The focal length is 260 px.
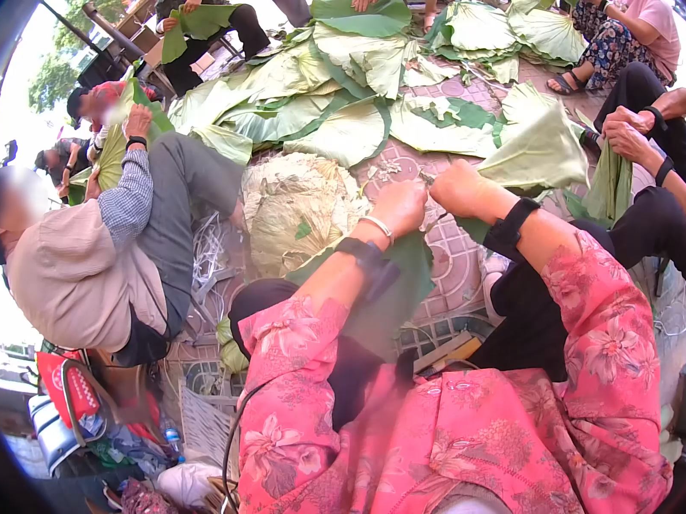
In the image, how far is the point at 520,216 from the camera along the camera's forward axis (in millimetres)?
245

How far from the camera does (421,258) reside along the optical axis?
46.4cm

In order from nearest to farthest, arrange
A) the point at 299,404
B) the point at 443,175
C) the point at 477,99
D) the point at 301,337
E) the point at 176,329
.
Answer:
the point at 299,404 < the point at 301,337 < the point at 443,175 < the point at 176,329 < the point at 477,99

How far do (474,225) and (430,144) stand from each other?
0.45 metres

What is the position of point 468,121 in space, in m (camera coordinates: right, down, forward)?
(0.417, -0.456, 0.730)

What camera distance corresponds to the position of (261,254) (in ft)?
2.62

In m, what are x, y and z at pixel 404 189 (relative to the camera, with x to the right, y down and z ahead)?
(0.087, -0.095, 0.358)

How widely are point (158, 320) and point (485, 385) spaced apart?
2.123 feet

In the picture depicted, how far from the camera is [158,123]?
1.792 ft

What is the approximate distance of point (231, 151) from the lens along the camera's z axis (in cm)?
72.6

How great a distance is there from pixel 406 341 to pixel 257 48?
1659mm

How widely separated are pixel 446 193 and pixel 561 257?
17.4 cm

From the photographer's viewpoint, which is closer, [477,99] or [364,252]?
[364,252]

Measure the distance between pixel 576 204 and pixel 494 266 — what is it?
367 millimetres

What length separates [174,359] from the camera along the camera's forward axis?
2.858ft

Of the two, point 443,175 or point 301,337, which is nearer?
point 301,337

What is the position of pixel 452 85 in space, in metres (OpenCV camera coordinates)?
(0.395, -0.635, 0.762)

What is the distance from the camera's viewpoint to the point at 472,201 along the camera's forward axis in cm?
29.0

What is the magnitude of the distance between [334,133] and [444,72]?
512 millimetres

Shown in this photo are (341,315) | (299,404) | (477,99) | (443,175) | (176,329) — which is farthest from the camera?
(477,99)

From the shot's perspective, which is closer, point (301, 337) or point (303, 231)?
point (301, 337)

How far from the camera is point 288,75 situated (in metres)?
0.85

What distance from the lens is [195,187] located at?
59.3cm
